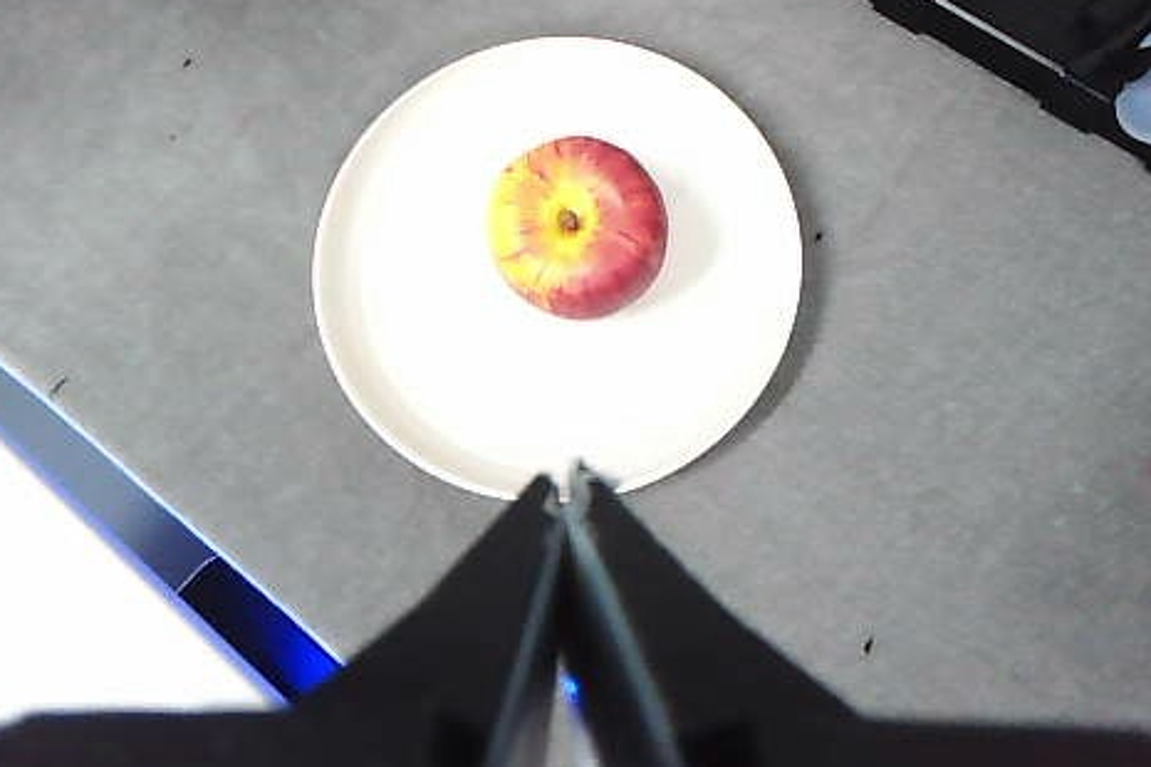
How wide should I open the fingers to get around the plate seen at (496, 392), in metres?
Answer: Around 0.201 m
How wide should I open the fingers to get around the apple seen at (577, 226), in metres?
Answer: Around 0.068 m
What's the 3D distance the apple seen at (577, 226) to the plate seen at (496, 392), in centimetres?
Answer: Around 8.0 cm
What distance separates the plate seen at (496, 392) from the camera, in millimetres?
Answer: Around 454 mm
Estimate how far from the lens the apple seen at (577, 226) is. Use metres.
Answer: Around 0.422 m
